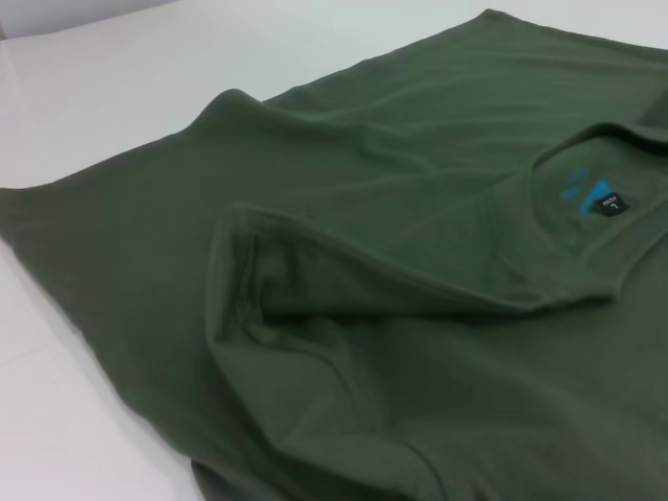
- how far away is the spot at pixel (157, 447) from the camera in this shot
- approx. 259 millimetres
- The spot at pixel (488, 304) and the spot at pixel (661, 427): which is further from the camera?
- the spot at pixel (488, 304)
- From where this photo was taken, how far away is the spot at pixel (318, 333)?
- approx. 301 millimetres
- From the camera, how far is the spot at pixel (330, 148)?
- approx. 459 millimetres
- Which has the larger depth value, the spot at pixel (456, 183) or the spot at pixel (111, 396)?
- the spot at pixel (456, 183)
